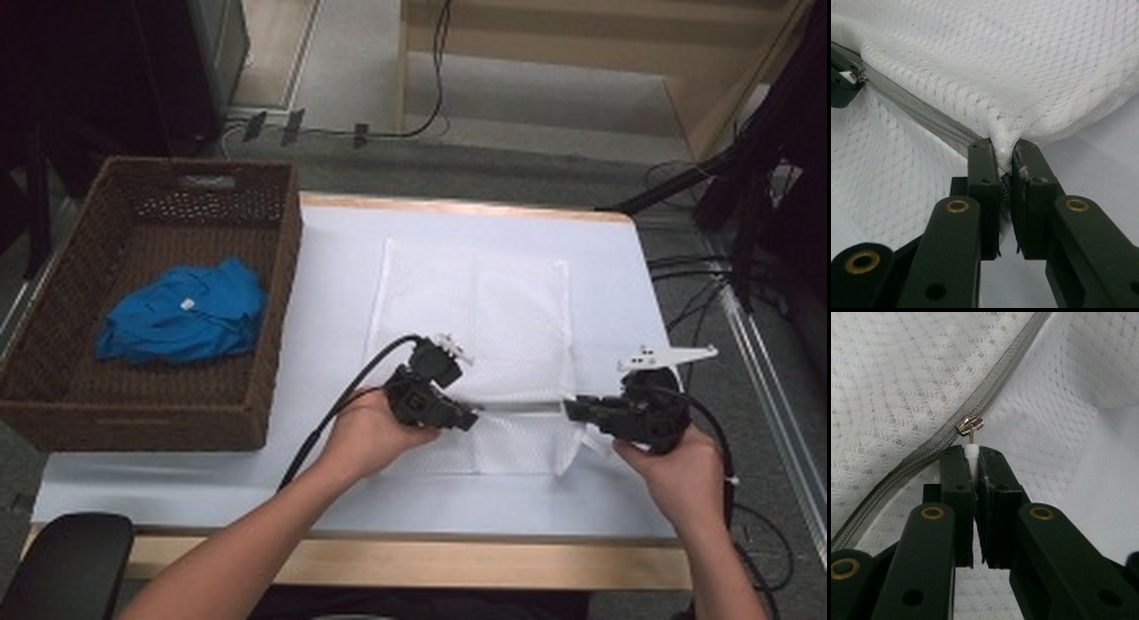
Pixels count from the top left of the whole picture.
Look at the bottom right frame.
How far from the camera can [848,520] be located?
0.102 meters

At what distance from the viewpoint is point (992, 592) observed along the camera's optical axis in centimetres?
12.3

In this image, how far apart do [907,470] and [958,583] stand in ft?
0.176

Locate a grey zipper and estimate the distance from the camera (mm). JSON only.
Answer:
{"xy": [926, 457], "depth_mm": 98}

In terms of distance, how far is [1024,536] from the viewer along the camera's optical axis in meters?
0.069

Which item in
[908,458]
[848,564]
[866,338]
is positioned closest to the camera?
[848,564]

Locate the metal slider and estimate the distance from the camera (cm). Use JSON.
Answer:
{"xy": [968, 425], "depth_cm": 9.9}

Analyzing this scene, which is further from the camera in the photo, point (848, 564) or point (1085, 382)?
point (1085, 382)

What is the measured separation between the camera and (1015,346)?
0.125m

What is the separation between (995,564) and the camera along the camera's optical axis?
3.17 inches

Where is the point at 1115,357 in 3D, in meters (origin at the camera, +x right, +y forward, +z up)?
(0.065, 0.153, 0.055)

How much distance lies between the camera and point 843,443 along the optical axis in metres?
0.104

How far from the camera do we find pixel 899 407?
0.106 metres

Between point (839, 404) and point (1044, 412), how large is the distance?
0.353ft

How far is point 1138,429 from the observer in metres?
0.201

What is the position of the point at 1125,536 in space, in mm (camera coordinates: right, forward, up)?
(78, 171, -40)

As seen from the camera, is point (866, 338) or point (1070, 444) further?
point (1070, 444)

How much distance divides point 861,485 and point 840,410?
3.4 cm

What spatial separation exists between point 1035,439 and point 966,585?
83mm
